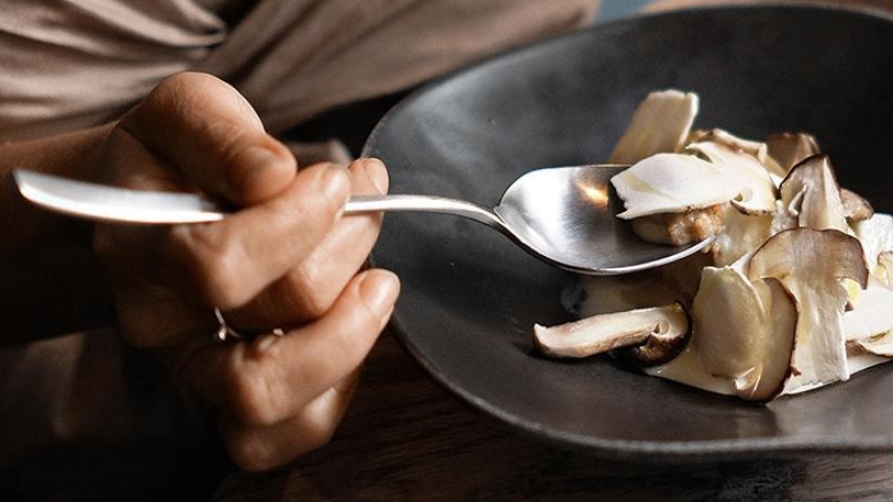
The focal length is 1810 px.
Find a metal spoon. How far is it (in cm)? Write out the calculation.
Location: (521, 213)
Opposite edges: (20, 192), (705, 240)
Apparent size = √((705 - 20)² + (240 - 192)²) = 687 px
Real size ≈ 22.0 cm
Depth = focal length × real size / apparent size = 1810 × 22.0 / 687 = 58.0 cm
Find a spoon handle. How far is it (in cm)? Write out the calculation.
Location: (200, 205)
Opposite edges: (22, 193), (500, 221)
Apparent size = √((500 - 22)² + (221 - 193)²) = 479 px
Real size ≈ 12.4 cm
Depth = focal length × real size / apparent size = 1810 × 12.4 / 479 = 46.9 cm
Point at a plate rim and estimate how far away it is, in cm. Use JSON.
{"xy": [808, 441], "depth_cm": 48.1}
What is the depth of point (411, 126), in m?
0.61
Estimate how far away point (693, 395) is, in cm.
53.6
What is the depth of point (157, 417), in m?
0.70
